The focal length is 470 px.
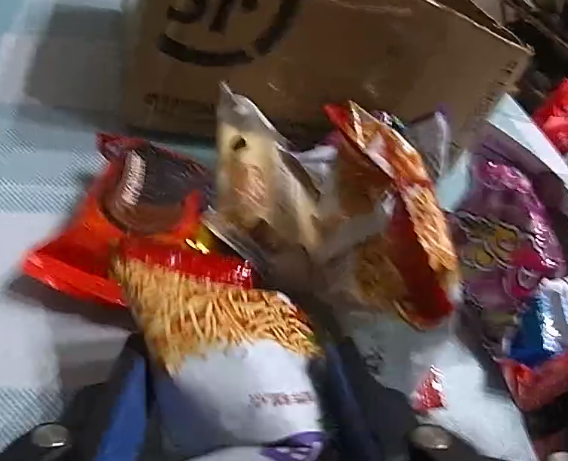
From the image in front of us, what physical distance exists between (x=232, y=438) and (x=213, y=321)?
3.1 centimetres

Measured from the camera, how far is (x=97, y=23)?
33.2 centimetres

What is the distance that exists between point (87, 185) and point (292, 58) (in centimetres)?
12.8

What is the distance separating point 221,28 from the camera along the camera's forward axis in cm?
21.8

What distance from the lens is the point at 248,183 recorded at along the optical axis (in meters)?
0.190

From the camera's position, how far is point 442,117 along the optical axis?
0.747 ft

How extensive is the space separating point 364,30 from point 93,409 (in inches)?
8.85

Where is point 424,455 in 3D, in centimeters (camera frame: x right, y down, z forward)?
(2.6, 4.0, 7.5)

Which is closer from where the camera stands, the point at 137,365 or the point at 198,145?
the point at 137,365

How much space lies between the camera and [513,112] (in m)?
0.569

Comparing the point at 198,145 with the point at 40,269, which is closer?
the point at 40,269

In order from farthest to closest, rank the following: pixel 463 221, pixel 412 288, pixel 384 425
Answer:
pixel 463 221 > pixel 412 288 > pixel 384 425

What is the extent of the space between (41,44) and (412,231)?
0.295 m

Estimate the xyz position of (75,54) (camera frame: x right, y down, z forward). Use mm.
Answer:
(-148, -128, 294)

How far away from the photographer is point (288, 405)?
107 millimetres

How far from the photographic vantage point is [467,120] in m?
0.307

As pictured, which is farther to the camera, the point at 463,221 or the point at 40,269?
the point at 463,221

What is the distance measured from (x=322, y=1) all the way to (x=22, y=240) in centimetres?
18.7

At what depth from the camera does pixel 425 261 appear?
144mm

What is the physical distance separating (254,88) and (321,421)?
0.634ft

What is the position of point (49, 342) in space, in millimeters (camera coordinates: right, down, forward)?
(-93, 45, 165)

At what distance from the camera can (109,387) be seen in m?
0.091

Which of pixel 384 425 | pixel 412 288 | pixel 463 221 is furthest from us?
pixel 463 221
